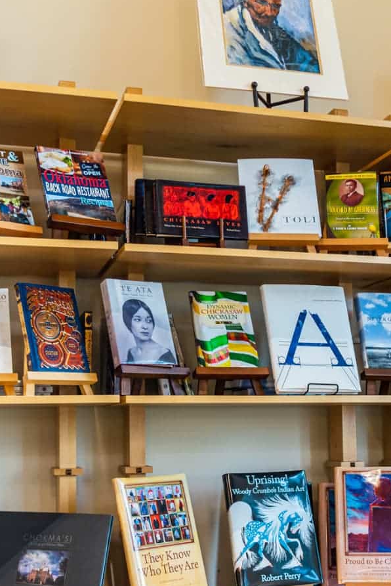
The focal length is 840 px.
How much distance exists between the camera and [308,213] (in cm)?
243

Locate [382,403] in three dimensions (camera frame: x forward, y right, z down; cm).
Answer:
(240, 54, 32)

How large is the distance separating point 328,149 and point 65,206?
852mm

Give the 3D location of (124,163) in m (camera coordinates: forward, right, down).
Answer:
(2.49, -0.20, -0.37)

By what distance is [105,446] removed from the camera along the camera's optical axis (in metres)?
2.38

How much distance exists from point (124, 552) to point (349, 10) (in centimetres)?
191

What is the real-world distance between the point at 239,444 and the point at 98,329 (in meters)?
0.55

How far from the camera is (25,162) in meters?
2.51

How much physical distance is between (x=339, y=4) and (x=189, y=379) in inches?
54.5

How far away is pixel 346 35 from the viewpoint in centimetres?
288

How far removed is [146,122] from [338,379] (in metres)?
0.88

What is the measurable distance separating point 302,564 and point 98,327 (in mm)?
890

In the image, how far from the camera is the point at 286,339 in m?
2.35

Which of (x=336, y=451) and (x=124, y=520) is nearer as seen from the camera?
(x=124, y=520)

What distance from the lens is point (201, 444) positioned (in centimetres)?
247

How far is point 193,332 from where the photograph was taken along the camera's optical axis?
8.05 ft

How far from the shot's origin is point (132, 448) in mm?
2273

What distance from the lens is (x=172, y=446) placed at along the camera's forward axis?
2.44m

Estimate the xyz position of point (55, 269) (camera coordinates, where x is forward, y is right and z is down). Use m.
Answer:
(2.36, -0.39, -0.06)

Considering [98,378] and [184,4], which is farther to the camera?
[184,4]
